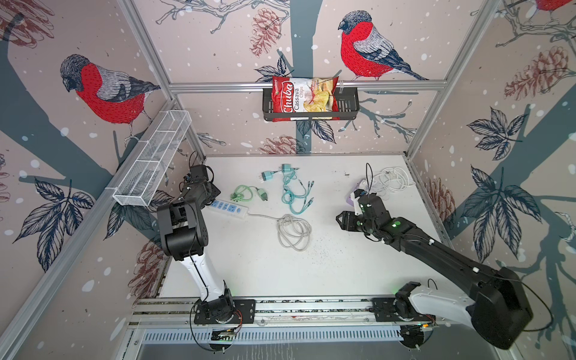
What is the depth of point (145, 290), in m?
0.808
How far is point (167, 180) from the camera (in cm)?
97.9
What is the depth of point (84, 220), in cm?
57.9
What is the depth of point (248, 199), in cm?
104.9
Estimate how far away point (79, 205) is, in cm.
58.0
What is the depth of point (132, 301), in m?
0.752
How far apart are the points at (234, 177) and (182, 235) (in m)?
0.642
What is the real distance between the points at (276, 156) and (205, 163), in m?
0.402
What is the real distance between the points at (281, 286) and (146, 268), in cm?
51.2
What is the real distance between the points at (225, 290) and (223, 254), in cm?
23.7
